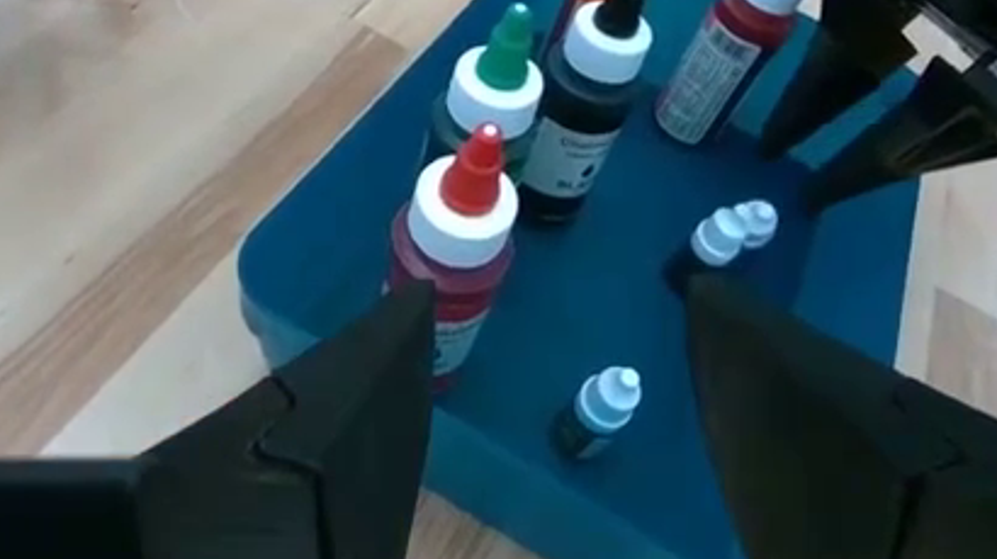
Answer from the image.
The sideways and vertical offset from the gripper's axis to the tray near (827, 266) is 0.129 m to the right and 0.093 m down.
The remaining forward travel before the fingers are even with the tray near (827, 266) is 0.204 m.
